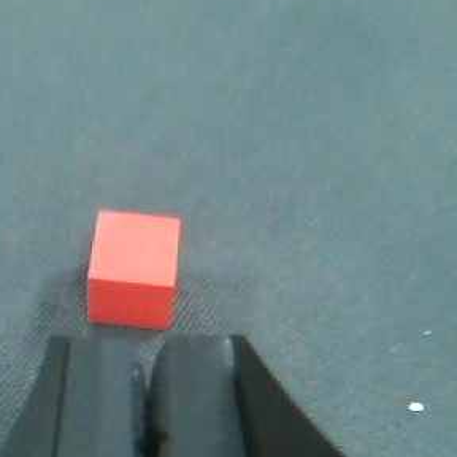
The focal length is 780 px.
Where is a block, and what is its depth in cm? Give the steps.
Location: (134, 268)
Edges: (128, 325), (138, 213)
Span in the image = √((138 - 128)² + (325 - 213)²) = 112 px
True span ≈ 4.5 cm
Depth = focal length · true span / span in the image = 780 · 4.5 / 112 = 31.3 cm
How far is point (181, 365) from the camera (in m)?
0.107
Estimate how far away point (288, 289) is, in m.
0.337
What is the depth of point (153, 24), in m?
0.454
